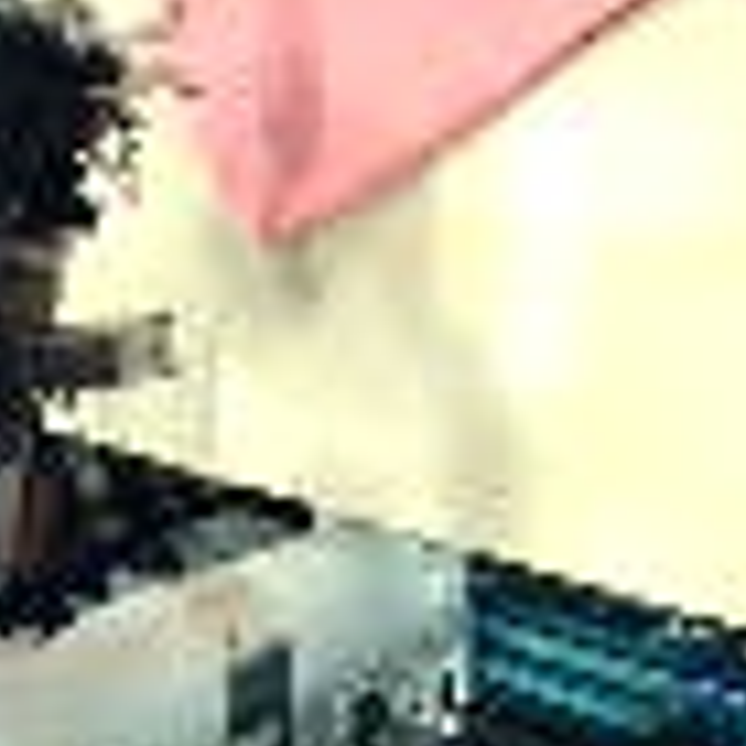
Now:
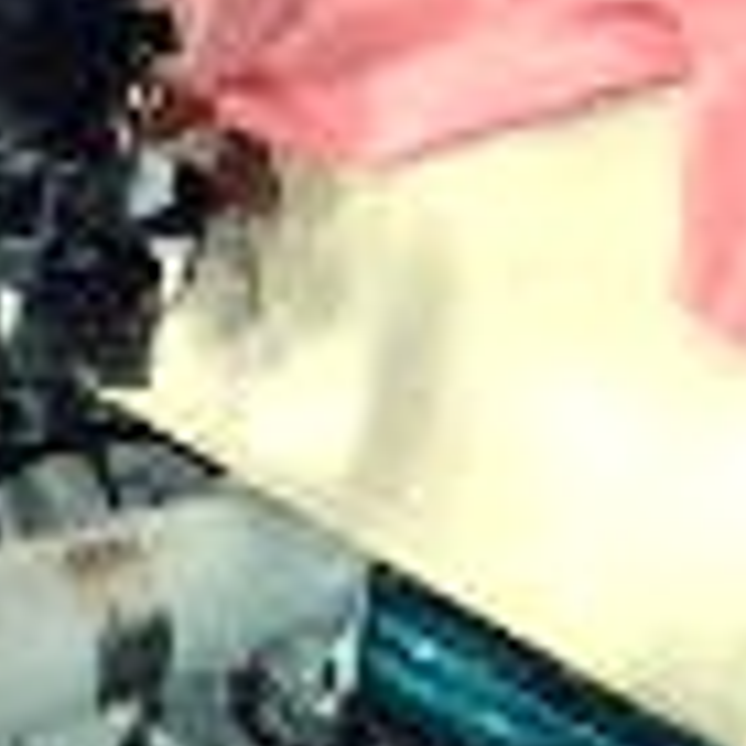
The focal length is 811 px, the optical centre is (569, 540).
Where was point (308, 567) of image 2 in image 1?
[410, 582]
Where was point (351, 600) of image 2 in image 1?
[455, 612]
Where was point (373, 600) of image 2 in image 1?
[476, 605]
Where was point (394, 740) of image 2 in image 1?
out of view
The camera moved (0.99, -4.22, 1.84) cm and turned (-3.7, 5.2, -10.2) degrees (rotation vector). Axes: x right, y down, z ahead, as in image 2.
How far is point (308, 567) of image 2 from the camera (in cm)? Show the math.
Same point in image 1: (410, 582)
Lens distortion: small
Without the rotation = (410, 582) rotated by (3.7, -5.2, 10.2) degrees = (332, 494)
Shift in y = 494 − 567 = -73 px
Pixels from centre = 494 − 540 = -46 px
Depth = (focal length × move down − pixels from centre × move ahead) ÷ shift = (811 × (-4.22) − (-46) × 1.84) ÷ (-73) = (-3422.42 − (-84.64)) ÷ (-73) = -3337.78 ÷ (-73) = 45.7 cm
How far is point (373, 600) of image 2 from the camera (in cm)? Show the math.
Same point in image 1: (476, 605)
Lens distortion: small
Without the rotation = (476, 605) rotated by (3.7, -5.2, 10.2) degrees = (396, 529)
Shift in y = 529 − 600 = -71 px
Pixels from centre = 529 − 540 = -11 px
Depth = (focal length × move down − pixels from centre × move ahead) ÷ shift = (811 × (-4.22) − (-11) × 1.84) ÷ (-71) = (-3422.42 − (-20.24)) ÷ (-71) = -3402.18 ÷ (-71) = 47.9 cm
